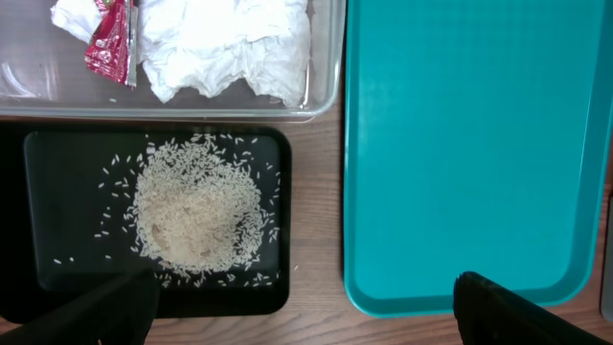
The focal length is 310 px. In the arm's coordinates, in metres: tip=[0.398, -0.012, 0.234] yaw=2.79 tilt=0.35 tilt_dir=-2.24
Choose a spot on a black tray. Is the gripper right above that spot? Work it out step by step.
Black tray: pixel (67, 149)
Spot straight below the gripper: (281, 176)
Error right in the picture ~ -0.211 m
Error up in the picture ~ 0.027 m
Picture right, in the arm's axes = (cos(yaw), sin(yaw)) = (cos(2.79), sin(2.79)) = (-0.939, 0.344)
Picture up, in the arm's axes = (-sin(yaw), cos(yaw)) = (-0.344, -0.939)
Move = error right * picture right + error up * picture up = -0.211 * (-0.939, 0.344) + 0.027 * (-0.344, -0.939) = (0.189, -0.098) m
New position = tip + move = (0.398, -0.012) + (0.189, -0.098) = (0.587, -0.110) m
Length of the move = sqrt(0.189**2 + (-0.098)**2) = 0.213 m
Lined up (within 0.02 m)? 0.213 >= 0.02, so no
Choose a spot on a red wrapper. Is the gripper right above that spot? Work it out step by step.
Red wrapper: pixel (111, 49)
Spot straight below the gripper: (281, 176)
Error right in the picture ~ -0.140 m
Error up in the picture ~ 0.112 m
Picture right, in the arm's axes = (cos(yaw), sin(yaw)) = (cos(2.79), sin(2.79)) = (-0.939, 0.344)
Picture up, in the arm's axes = (-sin(yaw), cos(yaw)) = (-0.344, -0.939)
Move = error right * picture right + error up * picture up = -0.140 * (-0.939, 0.344) + 0.112 * (-0.344, -0.939) = (0.093, -0.153) m
New position = tip + move = (0.398, -0.012) + (0.093, -0.153) = (0.491, -0.165) m
Length of the move = sqrt(0.093**2 + (-0.153)**2) = 0.179 m
Lined up (within 0.02 m)? 0.179 >= 0.02, so no
